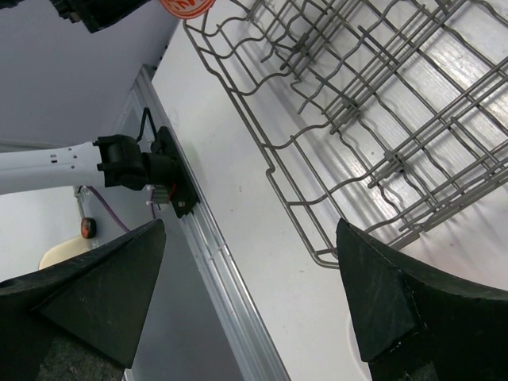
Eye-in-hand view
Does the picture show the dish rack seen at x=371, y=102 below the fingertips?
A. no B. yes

A. no

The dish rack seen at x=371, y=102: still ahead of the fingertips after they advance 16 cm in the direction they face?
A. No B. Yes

B. Yes

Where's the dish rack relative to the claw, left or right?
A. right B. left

A. right

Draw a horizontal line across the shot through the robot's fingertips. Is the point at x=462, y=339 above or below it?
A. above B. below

B. below

